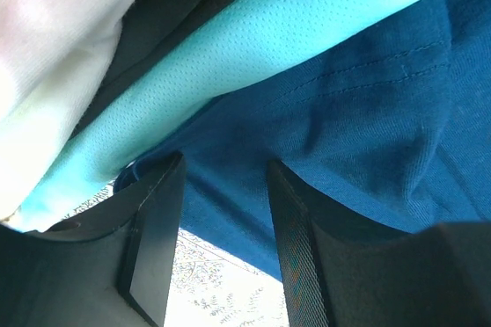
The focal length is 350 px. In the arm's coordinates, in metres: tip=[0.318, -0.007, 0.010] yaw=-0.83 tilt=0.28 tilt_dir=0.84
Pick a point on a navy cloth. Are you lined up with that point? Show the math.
Navy cloth: at (394, 121)
Going straight down, the gripper lands at: (223, 162)
Gap right in the picture ≈ 0.061 m
Gap up in the picture ≈ 0.030 m
Picture right, in the arm's axes = (cos(yaw), sin(yaw)) = (cos(-0.83), sin(-0.83)) = (0.675, -0.738)
Picture up, in the arm's axes = (-sin(yaw), cos(yaw)) = (0.738, 0.675)
Move = gap right × picture right + gap up × picture up = 0.061 × (0.675, -0.738) + 0.030 × (0.738, 0.675) = (0.063, -0.025) m
New position = tip + move = (0.318, -0.007) + (0.063, -0.025) = (0.381, -0.032) m
Length of the move = √(0.063² + (-0.025)²) = 0.068 m
Lined up (within 0.02 m)? 0.068 ≥ 0.02, so no
